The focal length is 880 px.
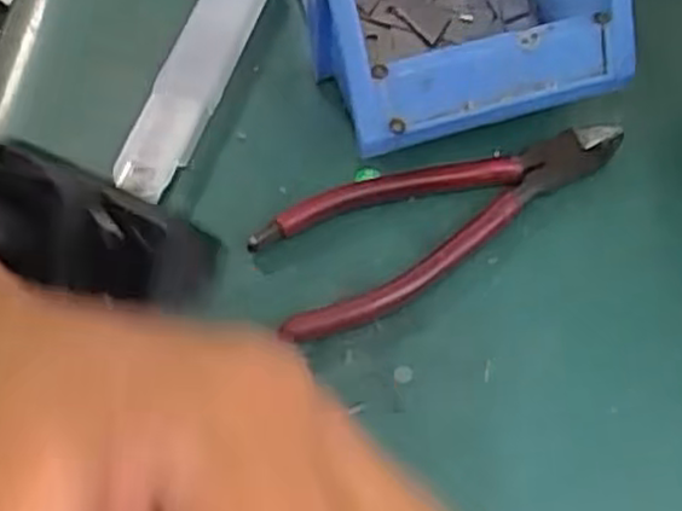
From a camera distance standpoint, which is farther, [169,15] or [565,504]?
[169,15]

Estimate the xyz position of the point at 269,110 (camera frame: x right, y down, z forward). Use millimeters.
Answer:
(-30, -62, 369)

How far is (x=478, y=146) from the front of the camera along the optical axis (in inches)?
13.65

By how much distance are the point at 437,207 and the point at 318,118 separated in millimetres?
65

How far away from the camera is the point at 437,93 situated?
0.328 m

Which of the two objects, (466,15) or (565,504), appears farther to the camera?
(466,15)

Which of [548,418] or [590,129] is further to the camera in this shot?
[590,129]

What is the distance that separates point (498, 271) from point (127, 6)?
21.0cm

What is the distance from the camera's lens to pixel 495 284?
0.331 meters

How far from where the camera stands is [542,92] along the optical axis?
33.7 centimetres

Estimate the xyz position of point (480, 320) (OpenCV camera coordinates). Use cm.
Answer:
(5.2, 2.3, 32.4)

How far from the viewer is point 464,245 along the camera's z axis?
1.077 feet

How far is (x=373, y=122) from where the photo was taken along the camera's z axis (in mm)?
324

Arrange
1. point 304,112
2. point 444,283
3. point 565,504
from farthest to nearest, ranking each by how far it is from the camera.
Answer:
point 304,112
point 444,283
point 565,504

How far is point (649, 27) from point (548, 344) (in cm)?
17.9

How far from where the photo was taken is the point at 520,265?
33.5 centimetres

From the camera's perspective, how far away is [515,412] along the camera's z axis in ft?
1.021

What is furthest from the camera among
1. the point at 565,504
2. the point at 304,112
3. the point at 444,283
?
the point at 304,112

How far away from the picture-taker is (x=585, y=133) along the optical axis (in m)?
0.353

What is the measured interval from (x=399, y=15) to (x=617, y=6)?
0.097 m

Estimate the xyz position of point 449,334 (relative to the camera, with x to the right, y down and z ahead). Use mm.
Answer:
(40, 28, 321)

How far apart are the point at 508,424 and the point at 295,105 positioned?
0.523 ft
